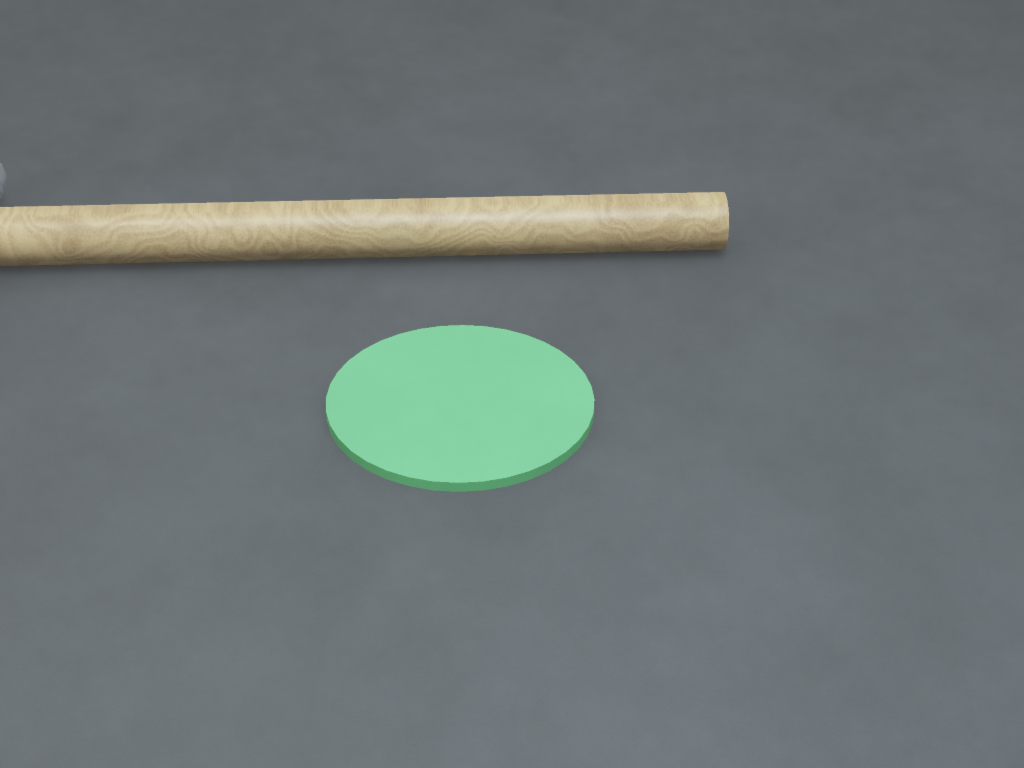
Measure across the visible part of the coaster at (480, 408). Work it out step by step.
Actual size ≈ 9.9 cm
Edge pixels: (326, 408), (593, 408)
Size in the image = 593 - 326 = 267 px
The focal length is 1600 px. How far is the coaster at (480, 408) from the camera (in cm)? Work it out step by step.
Depth = focal length · actual size / size in the image = 1600 · 9.9 / 267 = 59.3 cm
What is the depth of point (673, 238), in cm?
67.9
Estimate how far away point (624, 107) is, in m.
0.810
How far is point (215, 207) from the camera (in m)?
0.669
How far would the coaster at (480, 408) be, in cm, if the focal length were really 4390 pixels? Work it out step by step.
Depth = focal length · actual size / size in the image = 4390 · 9.9 / 267 = 162.8 cm
